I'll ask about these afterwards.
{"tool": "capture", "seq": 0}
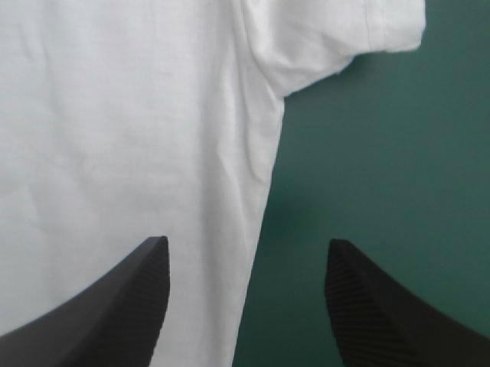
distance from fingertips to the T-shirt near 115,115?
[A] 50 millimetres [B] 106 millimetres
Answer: [B] 106 millimetres
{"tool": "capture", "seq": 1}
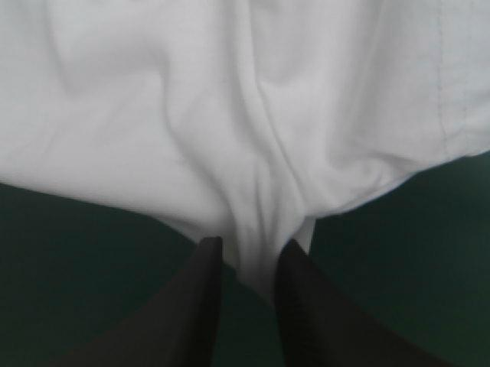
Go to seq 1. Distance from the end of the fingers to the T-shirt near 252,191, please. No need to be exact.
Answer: 24 millimetres
